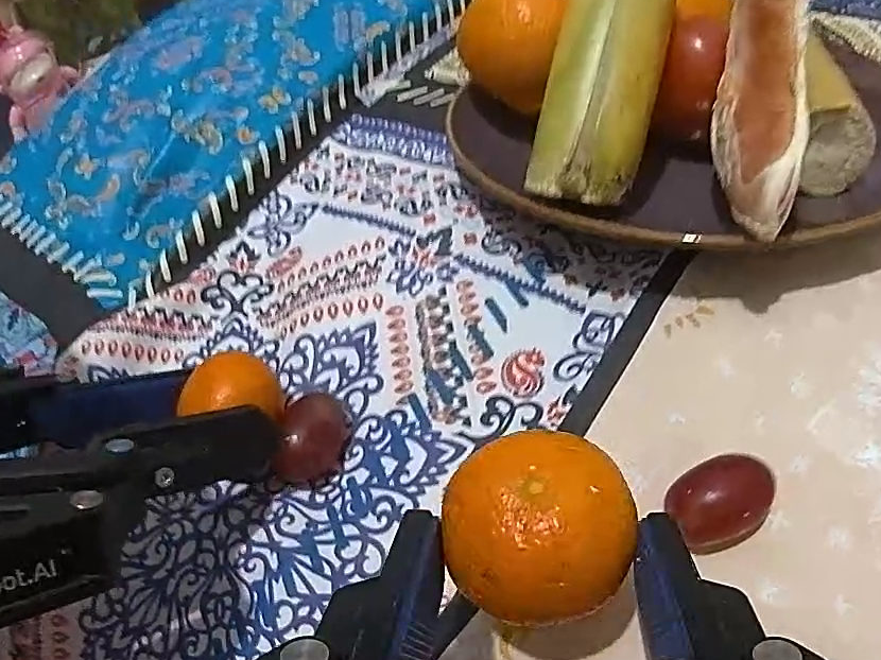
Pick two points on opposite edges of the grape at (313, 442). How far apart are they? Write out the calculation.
Actual size ≈ 2.7 cm
Edge pixels: (306, 485), (323, 393)
Apparent size = √((323 − 306)² + (485 − 393)²) = 94 px
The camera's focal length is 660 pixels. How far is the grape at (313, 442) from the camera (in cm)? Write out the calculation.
Depth = focal length × actual size ÷ apparent size = 660 × 2.7 ÷ 94 = 19.0 cm
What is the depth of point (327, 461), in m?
0.176
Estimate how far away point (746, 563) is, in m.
0.148
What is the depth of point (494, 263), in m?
0.215
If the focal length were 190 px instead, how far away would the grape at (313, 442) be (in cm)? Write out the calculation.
Depth = focal length × actual size ÷ apparent size = 190 × 2.7 ÷ 94 = 5.5 cm
